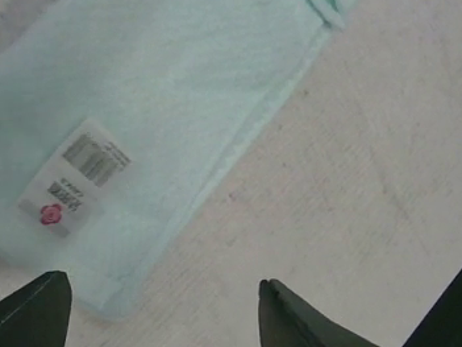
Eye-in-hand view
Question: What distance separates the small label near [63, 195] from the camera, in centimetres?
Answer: 20.9

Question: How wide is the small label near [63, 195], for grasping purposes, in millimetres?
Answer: 27

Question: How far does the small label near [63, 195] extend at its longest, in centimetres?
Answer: 4.6

